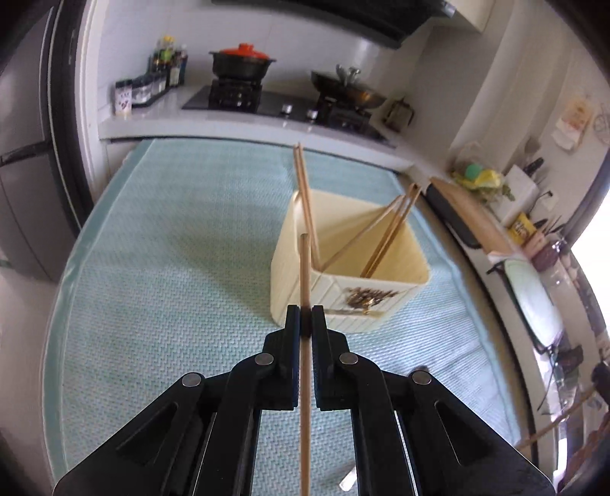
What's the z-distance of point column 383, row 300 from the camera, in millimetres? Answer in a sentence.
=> Point column 383, row 300 appears at a camera distance of 240 millimetres.
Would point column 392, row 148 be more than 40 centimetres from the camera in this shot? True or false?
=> True.
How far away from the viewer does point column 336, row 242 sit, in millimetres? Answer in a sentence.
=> The distance from the camera to point column 336, row 242 is 336 millimetres.
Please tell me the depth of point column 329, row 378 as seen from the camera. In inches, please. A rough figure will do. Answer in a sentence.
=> The camera is separated from point column 329, row 378 by 3 inches.
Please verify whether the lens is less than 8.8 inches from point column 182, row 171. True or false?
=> False.
